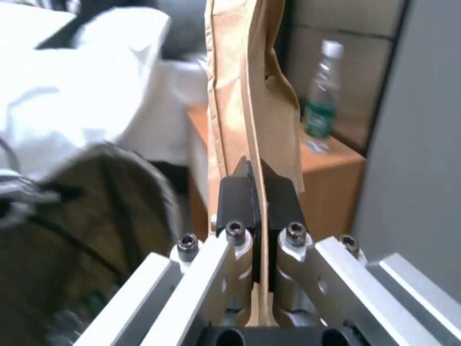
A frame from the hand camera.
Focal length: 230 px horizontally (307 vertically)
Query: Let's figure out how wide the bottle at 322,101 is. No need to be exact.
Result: I'd put it at 2 inches.
